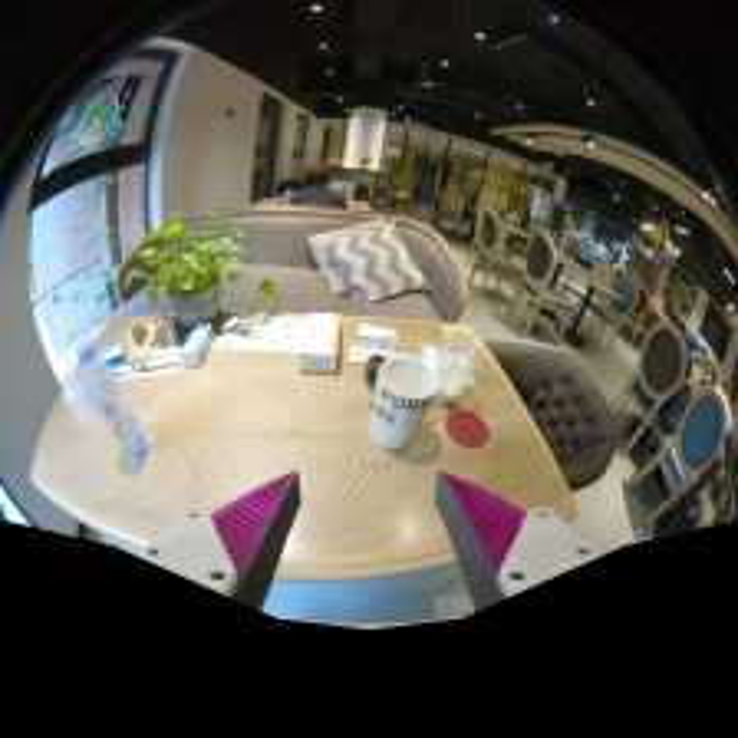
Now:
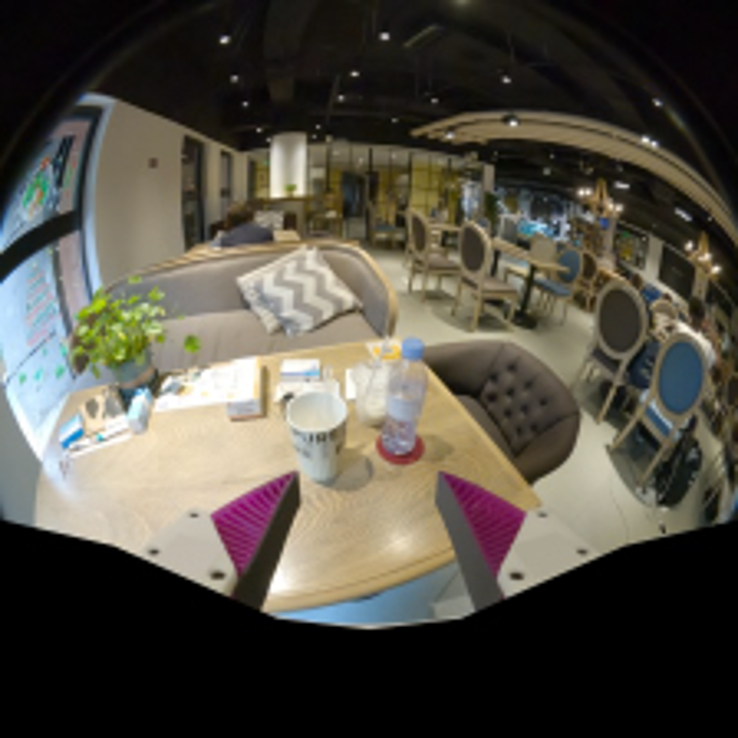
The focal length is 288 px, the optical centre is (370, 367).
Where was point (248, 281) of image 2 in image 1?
[321, 241]
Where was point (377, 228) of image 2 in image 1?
[444, 217]
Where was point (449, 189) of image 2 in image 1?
[519, 193]
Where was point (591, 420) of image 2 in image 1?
[618, 451]
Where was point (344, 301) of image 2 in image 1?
[414, 280]
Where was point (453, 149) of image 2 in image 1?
[529, 155]
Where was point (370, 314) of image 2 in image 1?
[437, 298]
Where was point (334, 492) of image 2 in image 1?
[402, 463]
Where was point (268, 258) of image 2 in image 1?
[343, 223]
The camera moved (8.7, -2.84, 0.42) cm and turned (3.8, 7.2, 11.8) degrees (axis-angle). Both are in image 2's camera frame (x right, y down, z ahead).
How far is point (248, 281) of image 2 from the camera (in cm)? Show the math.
In image 1: (321, 241)
Lens distortion: too large to triangulate
Depth by eye: about 136.9 cm
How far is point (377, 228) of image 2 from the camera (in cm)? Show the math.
In image 1: (444, 217)
Lens distortion: too large to triangulate
Depth by eye: about 562.3 cm
